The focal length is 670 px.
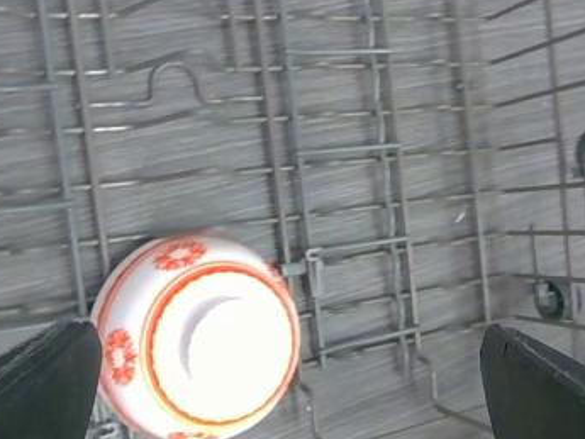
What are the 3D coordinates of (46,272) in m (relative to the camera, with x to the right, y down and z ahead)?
(-0.124, 0.027, 0.337)

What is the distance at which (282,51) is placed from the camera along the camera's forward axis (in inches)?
15.51

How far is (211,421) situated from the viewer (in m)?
0.32

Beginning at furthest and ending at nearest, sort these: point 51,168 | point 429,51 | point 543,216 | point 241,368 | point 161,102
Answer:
point 543,216 → point 429,51 → point 161,102 → point 51,168 → point 241,368

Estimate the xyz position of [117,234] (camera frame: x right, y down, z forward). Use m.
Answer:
(-0.092, 0.008, 0.352)

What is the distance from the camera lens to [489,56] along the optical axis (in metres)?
0.46

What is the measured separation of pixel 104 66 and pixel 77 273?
10.8 cm

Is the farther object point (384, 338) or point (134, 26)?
point (384, 338)

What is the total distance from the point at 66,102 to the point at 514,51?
0.28 meters

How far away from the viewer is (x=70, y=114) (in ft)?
1.13

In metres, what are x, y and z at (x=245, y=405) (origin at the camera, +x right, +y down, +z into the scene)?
(-0.023, 0.091, 0.320)

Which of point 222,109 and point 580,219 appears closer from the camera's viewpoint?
point 222,109

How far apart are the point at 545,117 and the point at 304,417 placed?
27.2 cm

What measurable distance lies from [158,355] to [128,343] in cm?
1.7

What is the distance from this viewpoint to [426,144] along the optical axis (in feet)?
1.43

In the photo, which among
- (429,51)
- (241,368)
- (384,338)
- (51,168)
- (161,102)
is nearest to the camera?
(241,368)

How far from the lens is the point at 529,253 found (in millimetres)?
468

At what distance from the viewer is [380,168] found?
0.42m

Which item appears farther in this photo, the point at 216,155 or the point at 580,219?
the point at 580,219

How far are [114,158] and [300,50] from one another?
0.13 metres

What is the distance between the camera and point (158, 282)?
0.32 meters

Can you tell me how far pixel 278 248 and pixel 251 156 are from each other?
0.06 m

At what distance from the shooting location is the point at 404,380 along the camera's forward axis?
16.59 inches
